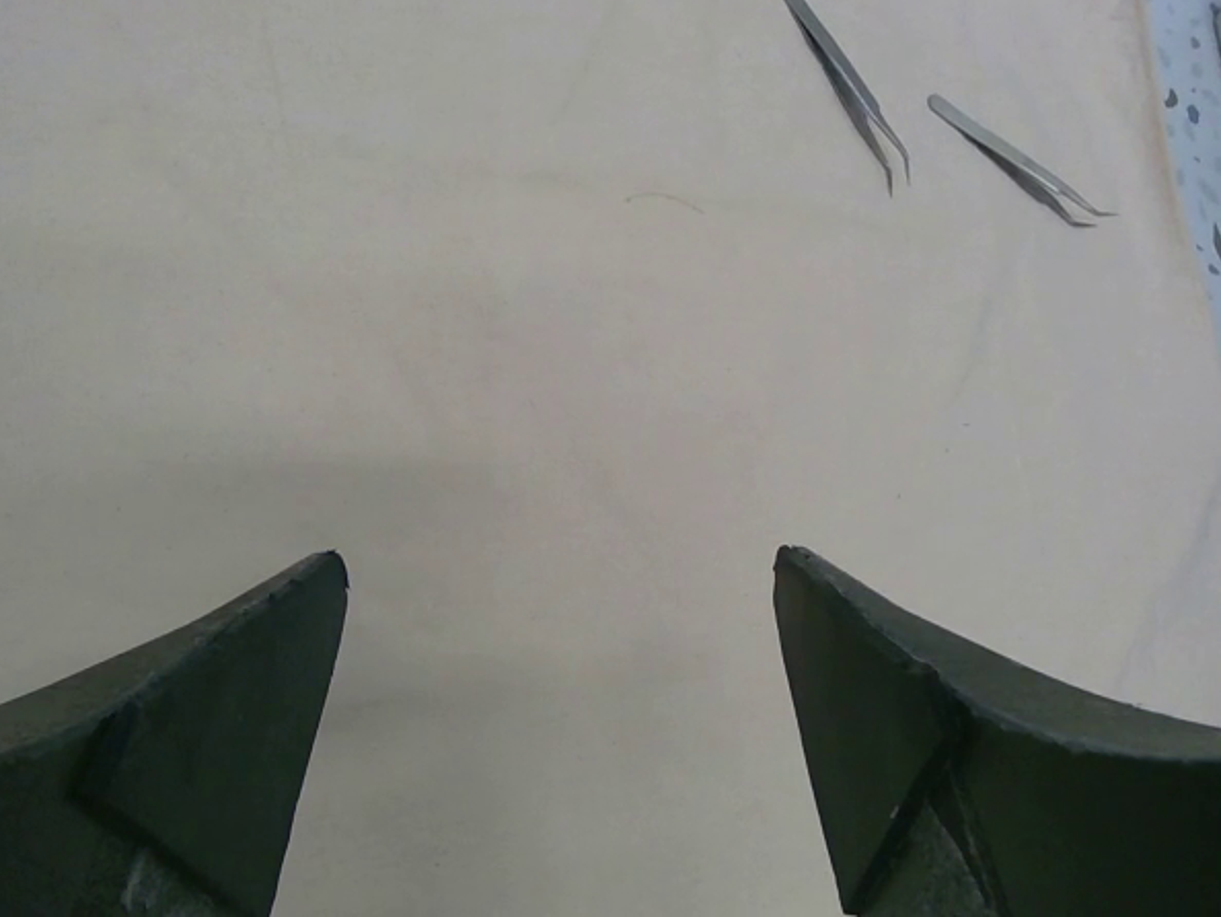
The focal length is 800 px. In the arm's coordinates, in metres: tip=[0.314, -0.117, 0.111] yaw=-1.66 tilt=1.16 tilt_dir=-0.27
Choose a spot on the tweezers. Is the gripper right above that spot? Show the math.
Tweezers: at (860, 103)
Spot straight below the gripper: (441, 597)
Gap right in the image ≈ 0.177 m
Gap up in the image ≈ 0.226 m
Image right, in the arm's axes = (cos(yaw), sin(yaw)) = (cos(-1.66), sin(-1.66)) = (-0.089, -0.996)
Image up, in the arm's axes = (-sin(yaw), cos(yaw)) = (0.996, -0.089)
Move = gap right · image right + gap up · image up = 0.177 · (-0.089, -0.996) + 0.226 · (0.996, -0.089) = (0.209, -0.196) m
Target = tip + move = (0.314, -0.117) + (0.209, -0.196) = (0.523, -0.313) m
Length of the move = √(0.209² + (-0.196)²) = 0.287 m
Lined up (within 0.02 m)? 0.287 ≥ 0.02, so no
